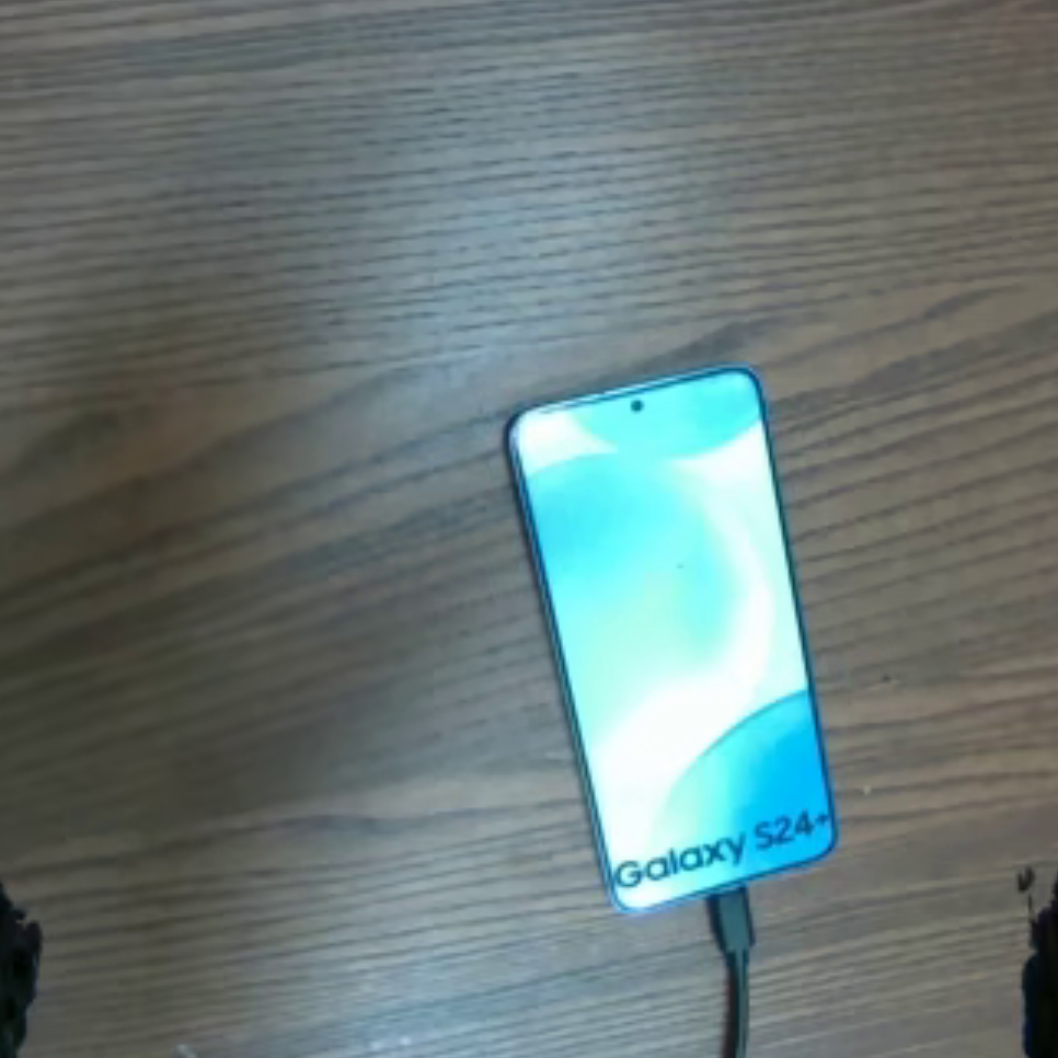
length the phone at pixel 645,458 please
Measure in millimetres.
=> Somewhere around 155 millimetres.
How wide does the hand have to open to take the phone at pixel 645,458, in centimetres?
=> roughly 7.4 centimetres
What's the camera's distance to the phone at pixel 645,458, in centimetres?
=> I'd estimate 30.6 centimetres.
